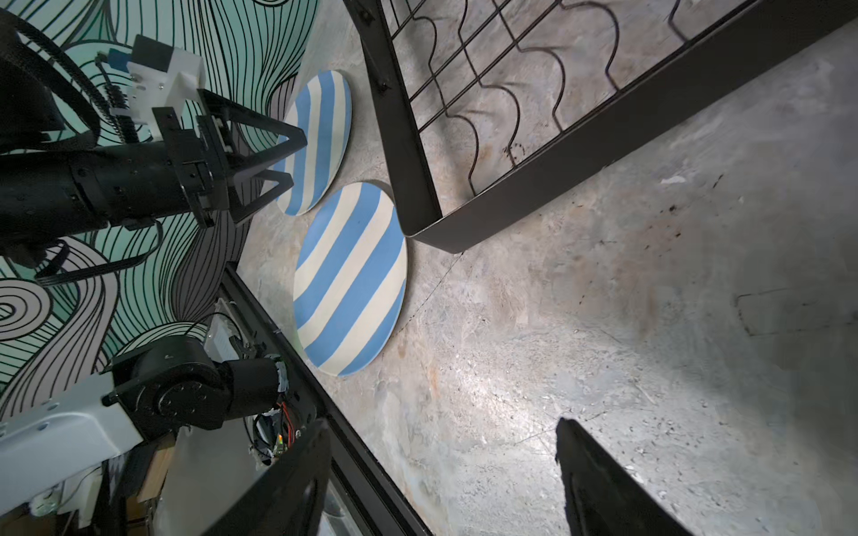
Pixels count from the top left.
Question: Measured only along the gripper's pointing direction, how far away from the fingertips is the blue-and-cream striped plate @ [353, 261] in inches?
Answer: 9.6 inches

Question: The blue-and-cream striped plate @ [353, 261], left or right of the fingertips, and how much in inches?
Answer: left 3.8 inches

